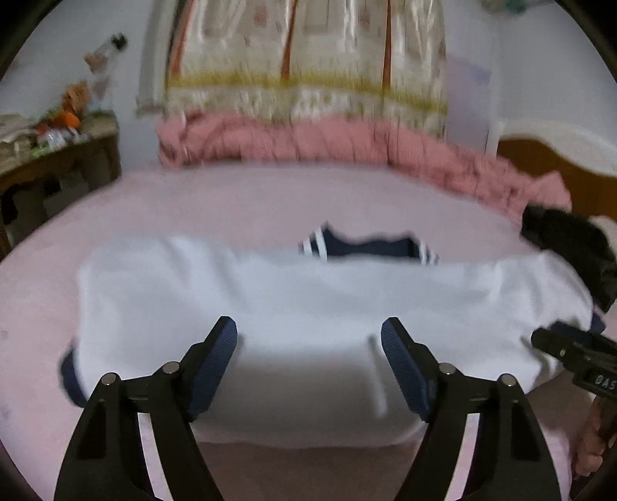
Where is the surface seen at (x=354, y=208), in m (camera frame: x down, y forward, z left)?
(-0.093, 0.437, -0.090)

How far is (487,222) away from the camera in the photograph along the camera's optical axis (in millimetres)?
479

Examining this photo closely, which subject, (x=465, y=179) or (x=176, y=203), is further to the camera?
(x=465, y=179)

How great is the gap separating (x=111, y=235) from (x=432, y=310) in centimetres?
45.3

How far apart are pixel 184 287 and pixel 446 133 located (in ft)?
4.908

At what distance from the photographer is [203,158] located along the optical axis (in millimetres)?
755

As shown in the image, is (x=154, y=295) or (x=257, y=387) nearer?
(x=257, y=387)

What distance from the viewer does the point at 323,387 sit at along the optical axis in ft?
0.372

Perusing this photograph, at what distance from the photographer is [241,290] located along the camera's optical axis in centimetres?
17.1

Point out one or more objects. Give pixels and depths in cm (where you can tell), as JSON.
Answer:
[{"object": "headboard", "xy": [559, 162]}, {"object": "crumpled pink quilt", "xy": [327, 142], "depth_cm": 80.3}, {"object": "white garment", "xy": [309, 308], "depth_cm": 15.8}, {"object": "navy striped collar", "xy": [366, 247], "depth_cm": 27.9}, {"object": "pink bed", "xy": [269, 200], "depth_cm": 44.0}]

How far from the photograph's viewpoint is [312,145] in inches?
31.27

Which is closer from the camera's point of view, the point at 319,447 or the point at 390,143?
the point at 319,447

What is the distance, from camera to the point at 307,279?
186mm

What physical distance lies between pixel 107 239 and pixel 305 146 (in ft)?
2.319

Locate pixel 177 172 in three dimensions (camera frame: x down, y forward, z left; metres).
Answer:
(-0.285, 0.674, 0.433)

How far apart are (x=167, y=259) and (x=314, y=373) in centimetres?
14.7

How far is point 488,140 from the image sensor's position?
3.529 feet

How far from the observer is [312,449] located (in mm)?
94
